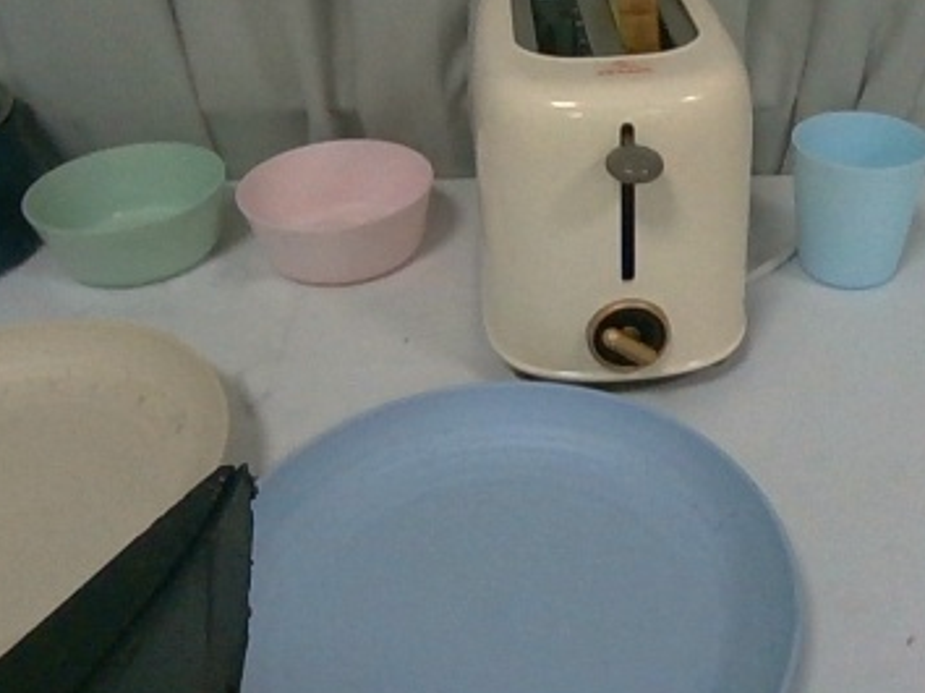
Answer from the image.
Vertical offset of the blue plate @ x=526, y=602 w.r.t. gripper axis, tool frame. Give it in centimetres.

25.4 centimetres down.

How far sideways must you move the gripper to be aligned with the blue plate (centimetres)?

1.9 centimetres left.

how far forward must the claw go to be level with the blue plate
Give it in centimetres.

20.2 centimetres.

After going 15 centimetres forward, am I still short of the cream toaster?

Yes.

